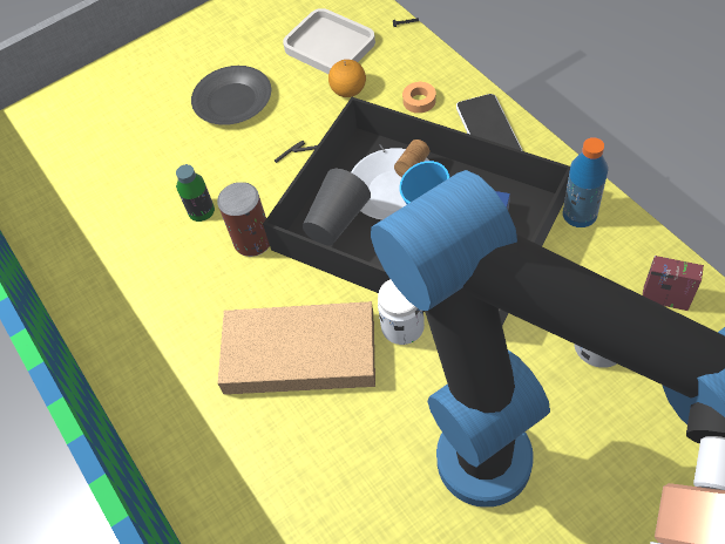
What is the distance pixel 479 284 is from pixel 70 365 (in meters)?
0.675

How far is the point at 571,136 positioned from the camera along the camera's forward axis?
256.3cm

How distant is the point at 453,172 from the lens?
4.776 ft

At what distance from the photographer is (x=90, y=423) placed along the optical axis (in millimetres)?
1021

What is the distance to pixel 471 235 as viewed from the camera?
799 millimetres

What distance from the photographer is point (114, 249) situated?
1440mm

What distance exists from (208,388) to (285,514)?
23.4 centimetres

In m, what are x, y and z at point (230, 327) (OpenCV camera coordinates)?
(-0.201, 0.085, 1.286)

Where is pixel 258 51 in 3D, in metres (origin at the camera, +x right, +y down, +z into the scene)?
(-0.205, -0.437, 1.673)

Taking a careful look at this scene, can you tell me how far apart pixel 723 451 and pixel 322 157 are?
0.818 metres

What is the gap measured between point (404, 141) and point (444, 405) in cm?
64.8

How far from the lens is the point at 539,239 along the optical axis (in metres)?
1.308

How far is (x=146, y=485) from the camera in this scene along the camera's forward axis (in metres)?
1.179

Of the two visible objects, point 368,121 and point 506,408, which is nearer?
point 506,408

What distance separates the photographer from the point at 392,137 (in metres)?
1.505

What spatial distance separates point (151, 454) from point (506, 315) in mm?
565

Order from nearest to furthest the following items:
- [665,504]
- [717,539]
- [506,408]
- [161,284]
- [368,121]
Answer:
[717,539] < [665,504] < [506,408] < [161,284] < [368,121]

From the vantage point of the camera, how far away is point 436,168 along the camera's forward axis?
1305mm

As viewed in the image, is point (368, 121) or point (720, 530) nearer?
point (720, 530)

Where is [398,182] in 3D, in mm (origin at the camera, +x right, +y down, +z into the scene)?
(61, -154, 1451)

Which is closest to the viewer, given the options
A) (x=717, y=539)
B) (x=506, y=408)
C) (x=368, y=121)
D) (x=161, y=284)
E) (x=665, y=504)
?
(x=717, y=539)

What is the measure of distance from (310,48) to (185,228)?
464 mm
